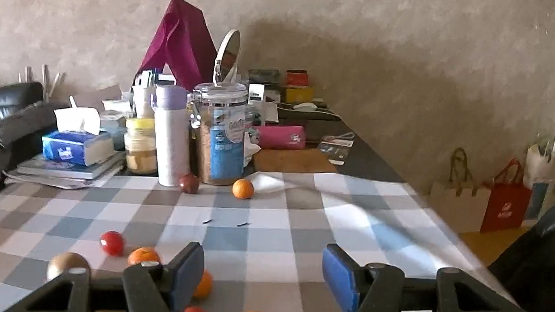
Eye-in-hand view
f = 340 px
Compute the real length of the white bottle seen at (171, 99). Roughly is fine. Spell it out.

twenty centimetres

